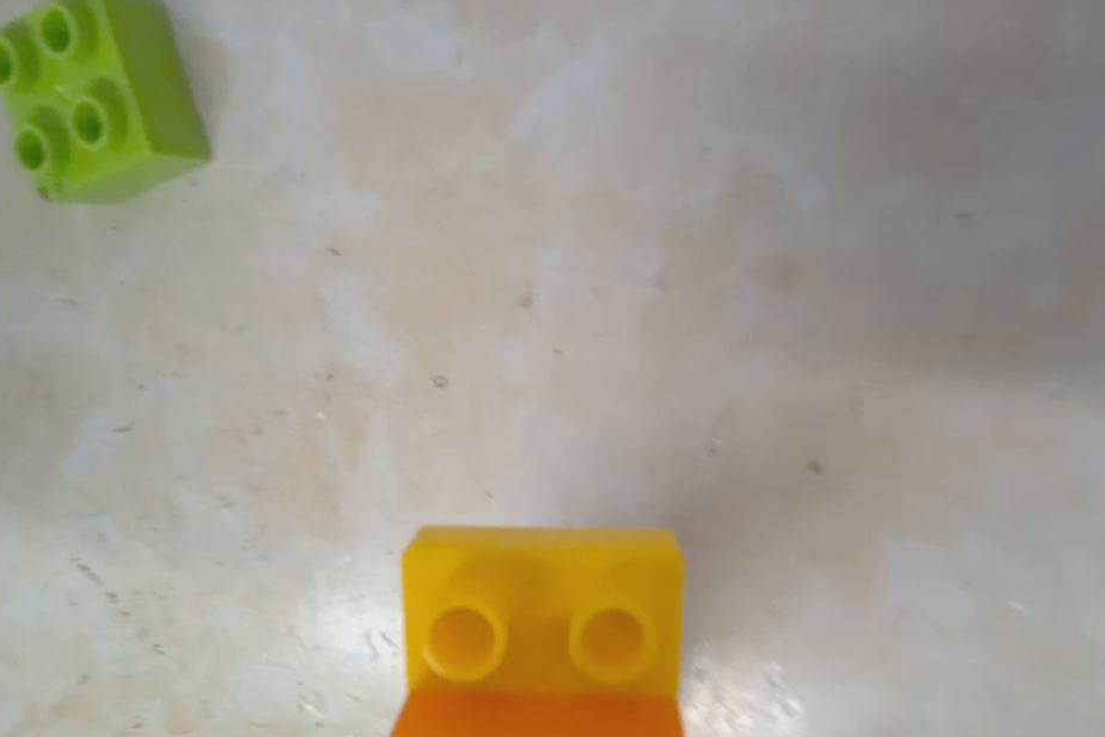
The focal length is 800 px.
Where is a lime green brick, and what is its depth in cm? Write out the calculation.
Pixel: (83, 64)
Edge pixels: (11, 124), (181, 63)
Span in the image = √((181 − 11)² + (124 − 63)²) = 181 px
Actual span ≈ 3.7 cm
Distance = focal length × actual span / span in the image = 800 × 3.7 / 181 = 16.4 cm
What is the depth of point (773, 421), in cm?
15.7
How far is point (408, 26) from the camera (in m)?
0.157
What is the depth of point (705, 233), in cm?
15.1
